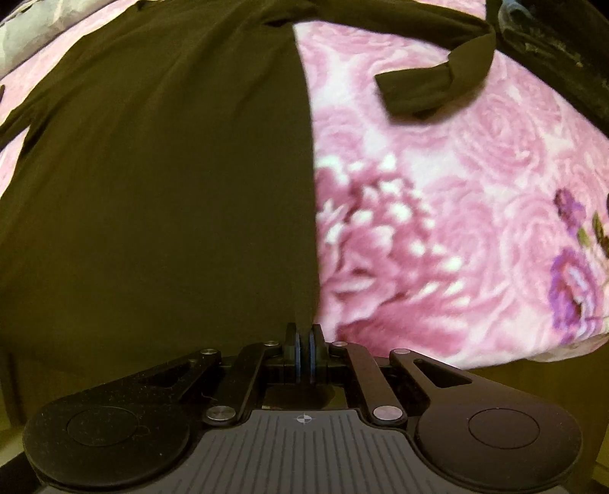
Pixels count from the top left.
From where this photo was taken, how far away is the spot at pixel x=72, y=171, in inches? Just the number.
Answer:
8.8
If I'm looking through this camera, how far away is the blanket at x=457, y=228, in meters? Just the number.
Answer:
0.225
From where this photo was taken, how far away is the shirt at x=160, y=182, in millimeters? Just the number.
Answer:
204
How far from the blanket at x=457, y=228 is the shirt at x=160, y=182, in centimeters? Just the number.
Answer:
26.0
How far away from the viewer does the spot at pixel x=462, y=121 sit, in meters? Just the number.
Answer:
0.229
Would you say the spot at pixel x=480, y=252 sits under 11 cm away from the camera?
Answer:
no
